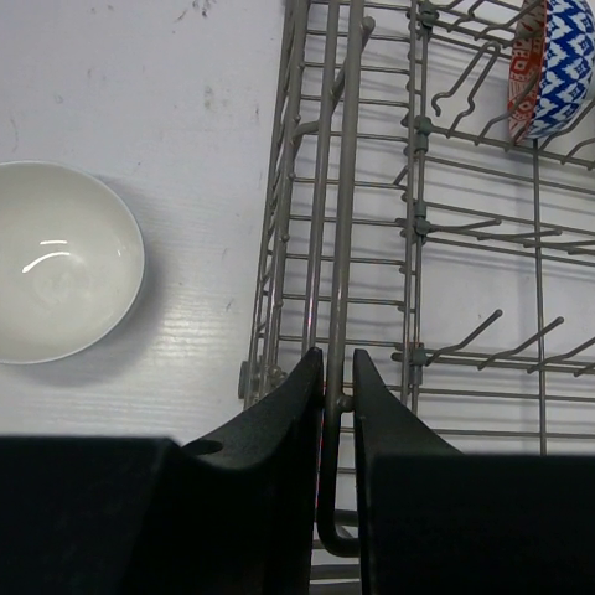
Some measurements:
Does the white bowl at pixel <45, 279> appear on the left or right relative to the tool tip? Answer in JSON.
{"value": "left"}
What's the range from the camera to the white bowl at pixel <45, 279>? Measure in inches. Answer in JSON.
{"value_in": 12.8}
